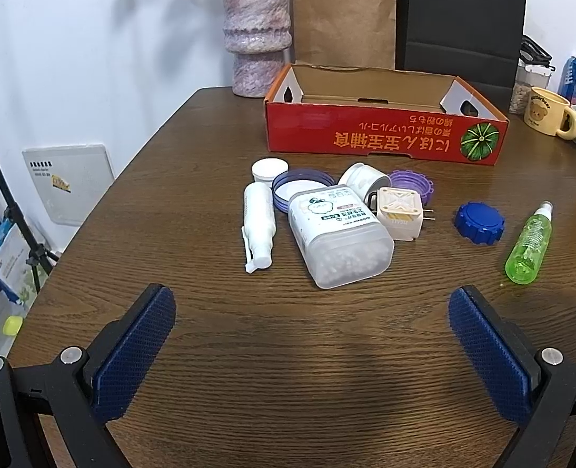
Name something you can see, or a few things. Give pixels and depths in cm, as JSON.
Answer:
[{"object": "pill bottle", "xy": [339, 239], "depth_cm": 23.0}, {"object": "white tube", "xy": [257, 222], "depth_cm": 27.8}, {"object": "bench", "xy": [186, 384], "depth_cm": 19.4}, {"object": "red box", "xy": [385, 133], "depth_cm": 37.6}]

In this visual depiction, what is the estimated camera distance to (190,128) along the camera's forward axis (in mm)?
490

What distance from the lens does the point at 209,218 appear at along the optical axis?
0.320 m

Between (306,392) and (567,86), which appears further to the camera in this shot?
(567,86)

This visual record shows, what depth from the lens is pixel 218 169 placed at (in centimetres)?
38.9

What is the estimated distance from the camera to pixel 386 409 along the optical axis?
17.6cm

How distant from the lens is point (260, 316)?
23.5 cm

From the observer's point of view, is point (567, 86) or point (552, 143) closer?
point (552, 143)

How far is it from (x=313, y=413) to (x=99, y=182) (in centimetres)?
96.8

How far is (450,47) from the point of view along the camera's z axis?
47.2 cm

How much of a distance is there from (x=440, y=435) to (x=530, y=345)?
136 mm

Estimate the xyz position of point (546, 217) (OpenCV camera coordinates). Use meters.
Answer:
(0.266, -0.008, 0.258)

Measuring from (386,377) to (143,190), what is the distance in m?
0.325

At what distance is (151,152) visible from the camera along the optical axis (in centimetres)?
43.3

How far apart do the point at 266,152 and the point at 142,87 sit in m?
0.496

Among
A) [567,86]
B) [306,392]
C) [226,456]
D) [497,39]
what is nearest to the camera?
[226,456]

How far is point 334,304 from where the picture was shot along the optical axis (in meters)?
0.241

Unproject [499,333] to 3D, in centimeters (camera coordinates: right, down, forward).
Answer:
(5.7, 3.0, 7.3)
